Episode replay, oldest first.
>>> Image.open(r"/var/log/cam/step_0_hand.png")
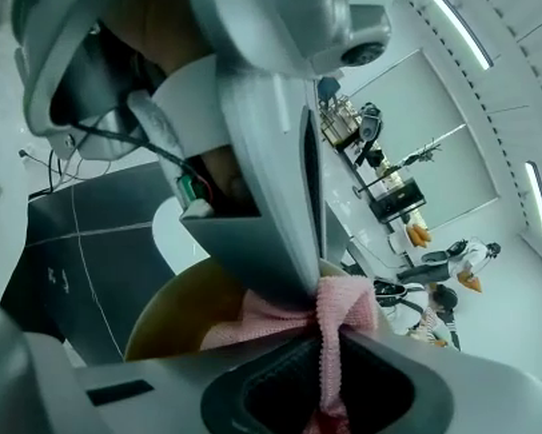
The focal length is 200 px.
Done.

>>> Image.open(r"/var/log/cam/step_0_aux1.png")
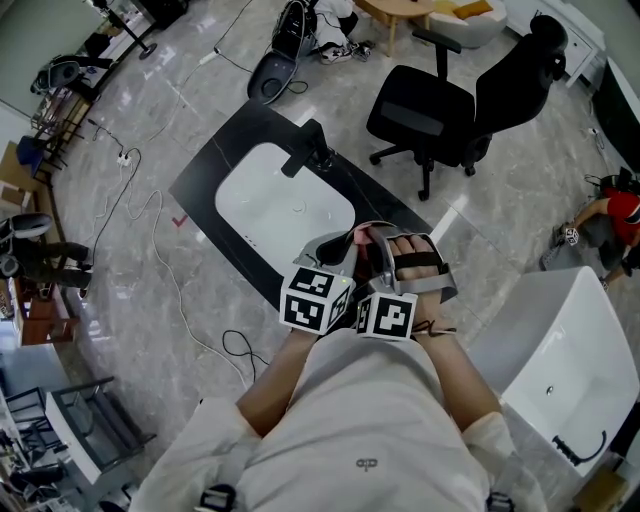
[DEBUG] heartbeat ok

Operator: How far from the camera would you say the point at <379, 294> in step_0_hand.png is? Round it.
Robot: about 4 feet
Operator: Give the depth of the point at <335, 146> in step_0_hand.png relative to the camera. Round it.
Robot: about 12 feet
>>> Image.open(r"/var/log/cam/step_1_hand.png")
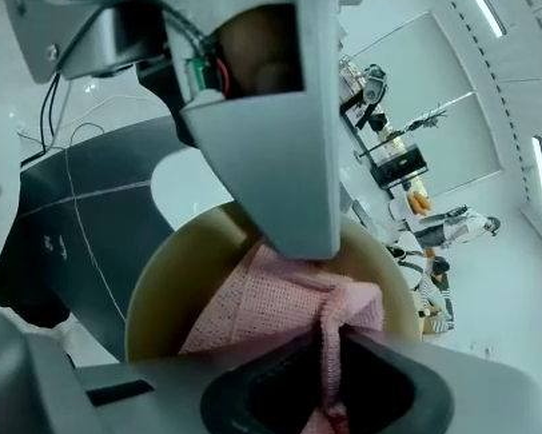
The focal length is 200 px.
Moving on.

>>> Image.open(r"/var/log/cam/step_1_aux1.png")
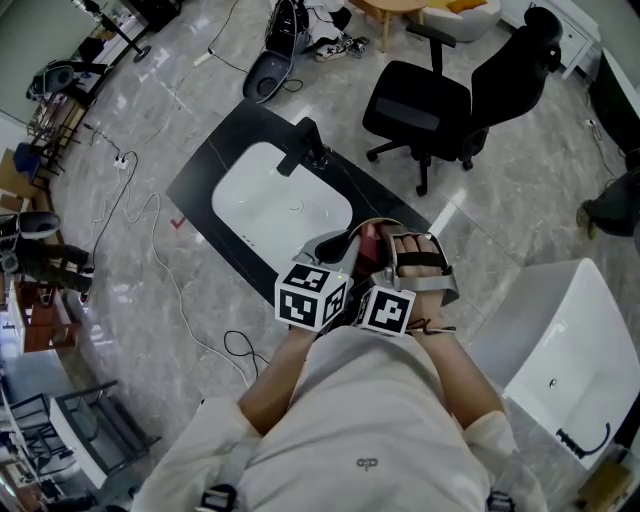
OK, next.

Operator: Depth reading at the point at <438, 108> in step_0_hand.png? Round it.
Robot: about 8 feet
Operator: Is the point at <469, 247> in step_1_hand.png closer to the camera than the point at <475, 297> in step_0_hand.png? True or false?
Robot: false
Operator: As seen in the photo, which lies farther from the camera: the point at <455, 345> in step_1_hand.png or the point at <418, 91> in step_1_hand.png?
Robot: the point at <418, 91> in step_1_hand.png
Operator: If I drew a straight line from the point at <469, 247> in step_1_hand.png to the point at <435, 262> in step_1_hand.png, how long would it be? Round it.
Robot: about 9 feet
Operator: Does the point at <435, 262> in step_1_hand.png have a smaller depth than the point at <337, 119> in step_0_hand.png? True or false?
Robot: true
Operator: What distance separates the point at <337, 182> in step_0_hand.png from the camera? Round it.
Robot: about 11 feet
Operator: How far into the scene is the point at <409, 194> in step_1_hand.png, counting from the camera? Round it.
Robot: about 11 feet
